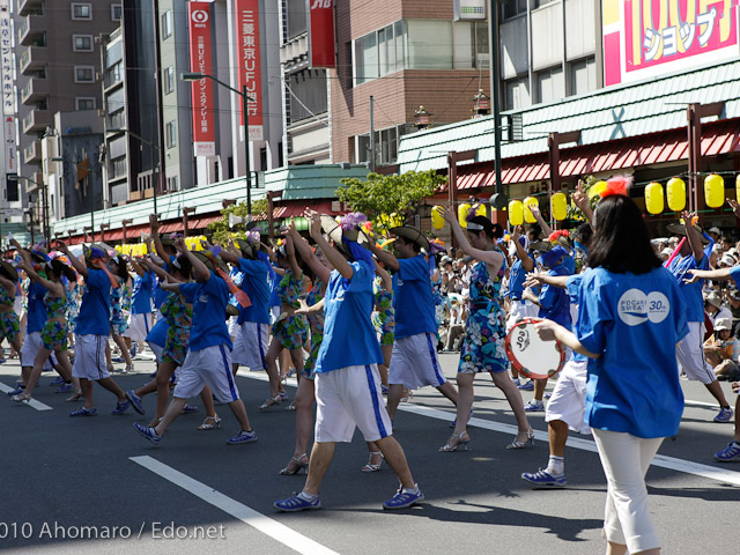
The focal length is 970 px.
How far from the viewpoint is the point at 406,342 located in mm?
8350

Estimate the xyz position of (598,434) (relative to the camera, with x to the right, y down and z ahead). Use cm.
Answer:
(103, 71, 437)

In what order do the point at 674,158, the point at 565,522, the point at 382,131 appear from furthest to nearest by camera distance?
the point at 382,131, the point at 674,158, the point at 565,522

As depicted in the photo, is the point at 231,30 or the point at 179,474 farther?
the point at 231,30

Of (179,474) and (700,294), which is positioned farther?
(700,294)

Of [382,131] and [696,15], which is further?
[382,131]

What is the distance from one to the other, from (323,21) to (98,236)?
31.8 meters

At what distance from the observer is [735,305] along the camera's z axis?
502 inches

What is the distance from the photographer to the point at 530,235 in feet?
36.5

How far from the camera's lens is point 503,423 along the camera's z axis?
372 inches

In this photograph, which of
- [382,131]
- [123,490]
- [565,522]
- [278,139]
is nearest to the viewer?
[565,522]

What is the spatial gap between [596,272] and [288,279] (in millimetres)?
7001

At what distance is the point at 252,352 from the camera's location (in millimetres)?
11419

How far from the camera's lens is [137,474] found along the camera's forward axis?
7.58m

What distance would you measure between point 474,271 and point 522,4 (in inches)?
959

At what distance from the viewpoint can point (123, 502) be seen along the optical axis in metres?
6.67

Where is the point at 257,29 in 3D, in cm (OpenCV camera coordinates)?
(-566, -1245, 4858)

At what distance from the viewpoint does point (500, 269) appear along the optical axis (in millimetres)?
7996

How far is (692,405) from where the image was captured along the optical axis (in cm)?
1041

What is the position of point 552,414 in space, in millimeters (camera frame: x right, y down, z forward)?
(1250, 941, 6636)

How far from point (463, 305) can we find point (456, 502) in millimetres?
12269

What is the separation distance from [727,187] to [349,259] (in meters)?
16.8

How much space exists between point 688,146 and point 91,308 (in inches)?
584
